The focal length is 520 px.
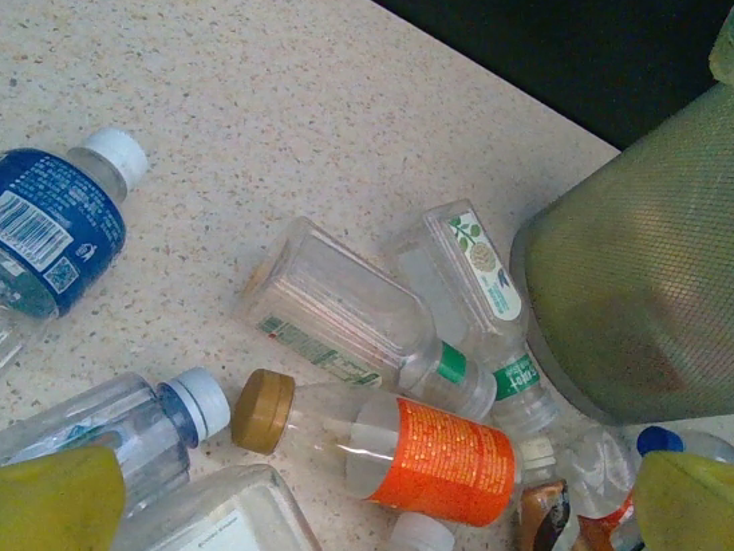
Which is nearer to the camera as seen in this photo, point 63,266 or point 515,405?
point 63,266

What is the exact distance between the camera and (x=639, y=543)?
23.5cm

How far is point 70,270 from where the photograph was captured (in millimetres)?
213

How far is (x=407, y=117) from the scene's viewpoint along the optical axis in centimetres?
45.9

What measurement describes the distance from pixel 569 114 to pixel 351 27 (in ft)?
1.019

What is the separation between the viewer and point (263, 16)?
1.344 feet

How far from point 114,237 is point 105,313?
0.051 m

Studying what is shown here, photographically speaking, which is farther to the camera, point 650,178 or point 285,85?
point 285,85

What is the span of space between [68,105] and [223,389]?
0.600ft

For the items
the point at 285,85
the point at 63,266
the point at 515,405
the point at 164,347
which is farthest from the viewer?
the point at 285,85

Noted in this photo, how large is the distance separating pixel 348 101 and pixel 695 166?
25.4cm

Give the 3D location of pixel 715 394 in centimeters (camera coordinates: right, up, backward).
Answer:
(23.8, -8.1, -35.0)

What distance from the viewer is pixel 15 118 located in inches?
10.87

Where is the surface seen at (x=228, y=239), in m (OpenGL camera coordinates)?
(-0.084, 0.022, -0.317)

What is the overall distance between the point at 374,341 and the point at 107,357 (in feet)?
0.440

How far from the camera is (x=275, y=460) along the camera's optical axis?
28.0 centimetres

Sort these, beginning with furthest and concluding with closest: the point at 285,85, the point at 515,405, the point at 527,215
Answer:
1. the point at 527,215
2. the point at 285,85
3. the point at 515,405

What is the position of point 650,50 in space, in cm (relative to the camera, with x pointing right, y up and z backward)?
(30.2, 24.0, -55.3)

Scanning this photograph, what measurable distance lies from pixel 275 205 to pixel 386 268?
9.0 cm

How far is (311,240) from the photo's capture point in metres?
0.278

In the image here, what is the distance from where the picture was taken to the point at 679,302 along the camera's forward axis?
0.327 metres

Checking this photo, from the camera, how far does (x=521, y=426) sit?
1.112ft

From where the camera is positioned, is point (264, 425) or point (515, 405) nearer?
point (264, 425)
